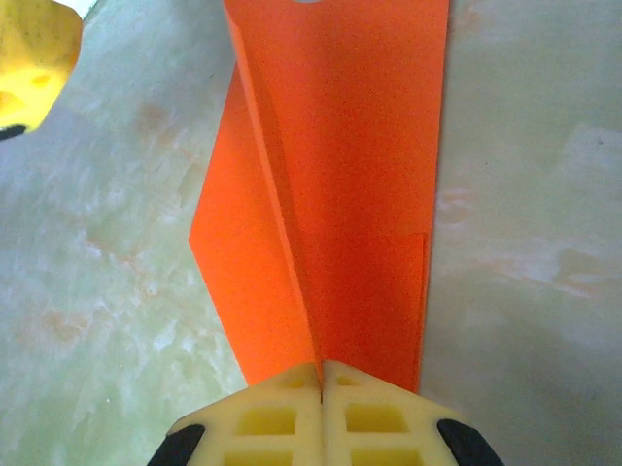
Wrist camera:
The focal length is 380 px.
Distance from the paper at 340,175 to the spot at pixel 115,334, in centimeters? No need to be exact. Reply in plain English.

The vector from the spot at pixel 115,334 to the paper at 340,175 has a length of 12 centimeters.

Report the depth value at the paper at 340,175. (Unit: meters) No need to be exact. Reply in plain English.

Seen from the camera, the paper at 340,175 lies at a depth of 0.12 meters.

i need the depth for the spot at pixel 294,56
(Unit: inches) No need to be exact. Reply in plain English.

The camera sees the spot at pixel 294,56 at a depth of 6 inches.

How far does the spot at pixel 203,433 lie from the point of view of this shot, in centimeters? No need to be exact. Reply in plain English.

Measured from the camera, the spot at pixel 203,433 is 6 centimeters away.

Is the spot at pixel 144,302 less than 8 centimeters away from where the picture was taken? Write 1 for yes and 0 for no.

0

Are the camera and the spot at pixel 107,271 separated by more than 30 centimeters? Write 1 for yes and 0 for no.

0

